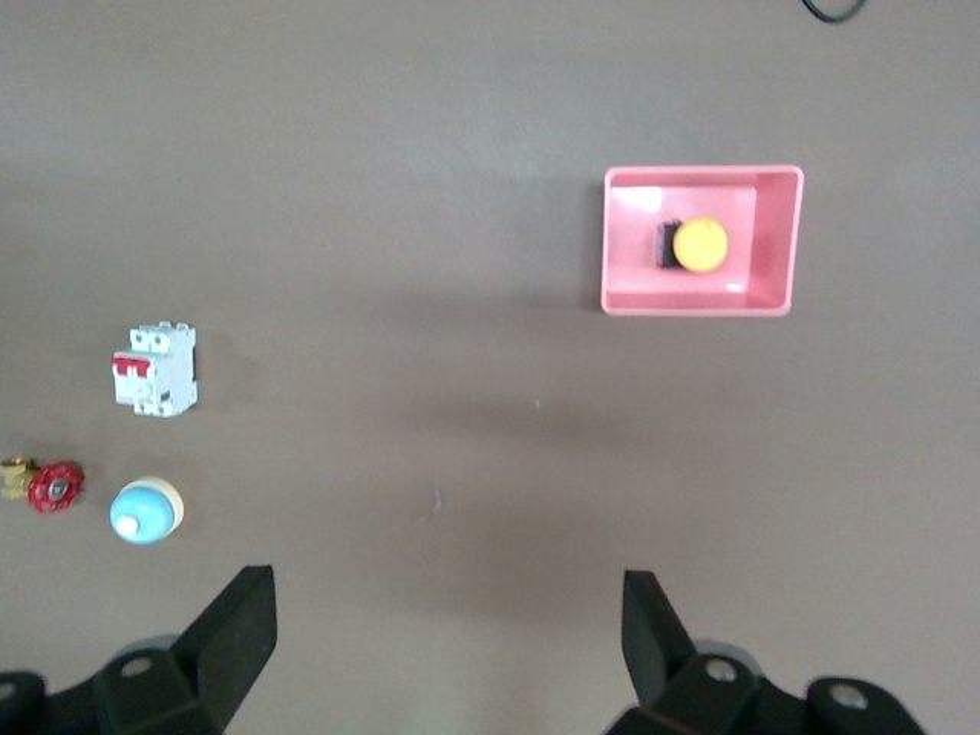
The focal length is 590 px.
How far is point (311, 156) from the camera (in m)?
0.515
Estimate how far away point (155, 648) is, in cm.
11.2
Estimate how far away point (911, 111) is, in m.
0.478
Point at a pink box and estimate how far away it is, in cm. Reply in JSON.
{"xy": [754, 199], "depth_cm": 49.7}
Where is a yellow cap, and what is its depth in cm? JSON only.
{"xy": [699, 241], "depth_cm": 43.4}
